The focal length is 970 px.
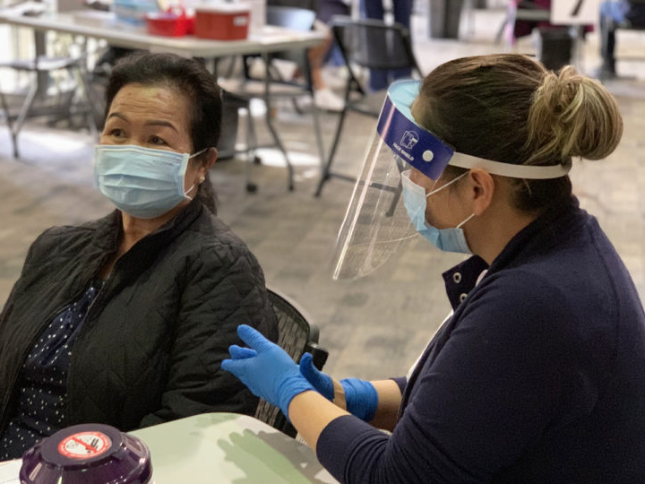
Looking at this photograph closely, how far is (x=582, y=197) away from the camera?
538 centimetres

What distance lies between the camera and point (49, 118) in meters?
6.99

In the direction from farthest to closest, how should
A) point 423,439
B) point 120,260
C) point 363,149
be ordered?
1. point 363,149
2. point 120,260
3. point 423,439

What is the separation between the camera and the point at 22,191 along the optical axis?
5415 mm

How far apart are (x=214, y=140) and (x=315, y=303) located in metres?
2.10

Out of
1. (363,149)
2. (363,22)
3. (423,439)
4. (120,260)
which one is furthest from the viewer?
(363,149)

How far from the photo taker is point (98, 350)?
5.87 ft

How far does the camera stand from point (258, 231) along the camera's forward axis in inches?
193

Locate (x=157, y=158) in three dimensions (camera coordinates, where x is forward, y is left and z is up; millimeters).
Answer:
(1965, 334, 170)

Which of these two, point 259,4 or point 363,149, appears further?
point 363,149

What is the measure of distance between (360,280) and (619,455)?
296 centimetres

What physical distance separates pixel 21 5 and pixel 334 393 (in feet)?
17.0

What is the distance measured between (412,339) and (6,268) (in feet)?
6.10

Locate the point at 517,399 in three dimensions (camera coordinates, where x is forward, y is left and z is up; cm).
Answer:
(128, -25, -21)

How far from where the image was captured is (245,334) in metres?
1.63

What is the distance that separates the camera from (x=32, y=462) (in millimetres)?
1190

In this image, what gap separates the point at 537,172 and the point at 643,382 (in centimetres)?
32

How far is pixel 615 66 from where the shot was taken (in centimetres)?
893

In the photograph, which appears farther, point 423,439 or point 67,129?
point 67,129

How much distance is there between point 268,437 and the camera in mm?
1572

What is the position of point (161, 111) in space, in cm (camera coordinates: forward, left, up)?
(195, 32, 26)

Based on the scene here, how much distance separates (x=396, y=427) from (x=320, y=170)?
4.66 m
